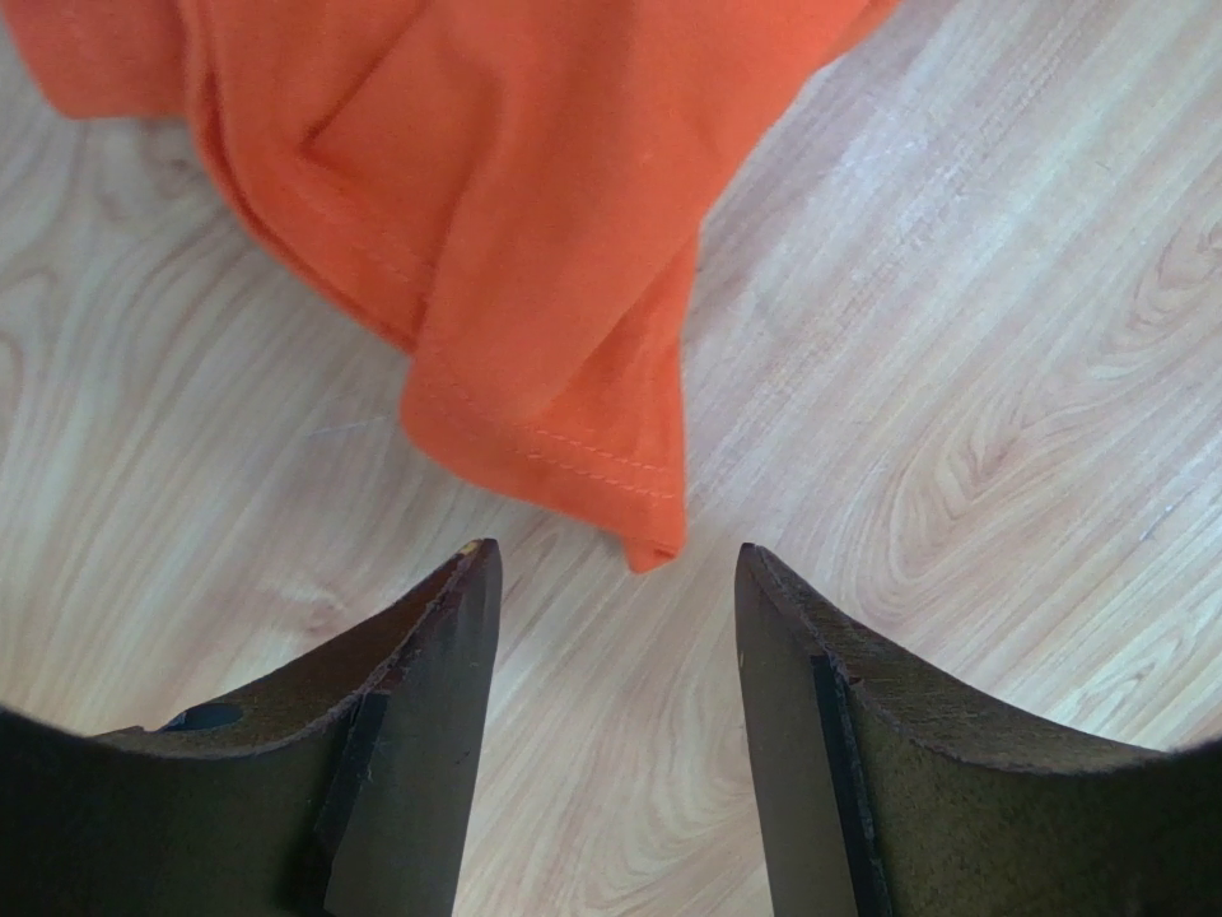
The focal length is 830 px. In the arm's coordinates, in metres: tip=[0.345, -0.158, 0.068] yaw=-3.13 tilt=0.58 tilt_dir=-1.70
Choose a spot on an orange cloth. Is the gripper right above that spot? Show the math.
Orange cloth: at (563, 383)
Where the gripper would land: (601, 488)
Gap right in the picture ≈ -0.009 m
Gap up in the picture ≈ 0.027 m
Picture right, in the arm's axes = (cos(yaw), sin(yaw)) = (cos(-3.13), sin(-3.13)) = (-1.000, -0.012)
Picture up, in the arm's axes = (-sin(yaw), cos(yaw)) = (0.012, -1.000)
Move = gap right · picture right + gap up · picture up = -0.009 · (-1.000, -0.012) + 0.027 · (0.012, -1.000) = (0.009, -0.027) m
Target = tip + move = (0.345, -0.158) + (0.009, -0.027) = (0.354, -0.185) m
Distance to move = √(0.009² + (-0.027)²) = 0.028 m
Lined up (within 0.02 m)? 0.028 ≥ 0.02, so no
